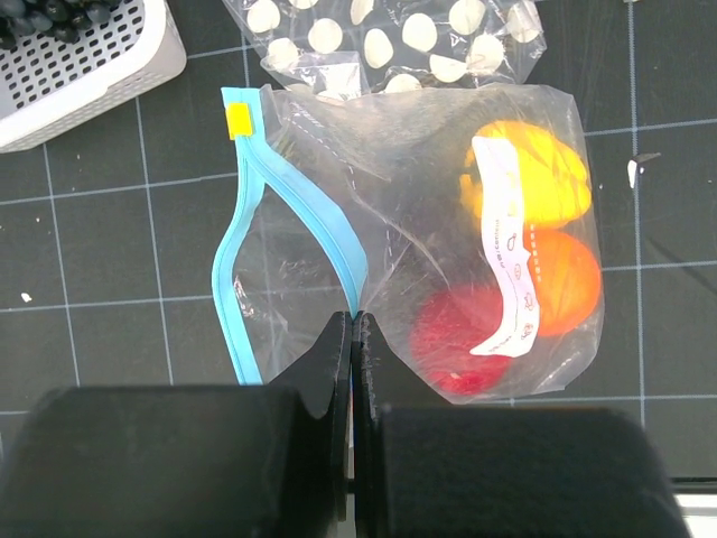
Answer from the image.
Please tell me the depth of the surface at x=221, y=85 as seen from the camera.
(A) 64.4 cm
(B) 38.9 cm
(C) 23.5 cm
B
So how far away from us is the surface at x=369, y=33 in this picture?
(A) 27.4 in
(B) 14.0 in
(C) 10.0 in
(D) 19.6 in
B
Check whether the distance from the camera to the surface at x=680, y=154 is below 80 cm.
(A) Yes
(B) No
A
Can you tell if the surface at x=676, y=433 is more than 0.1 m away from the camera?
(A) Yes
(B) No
A
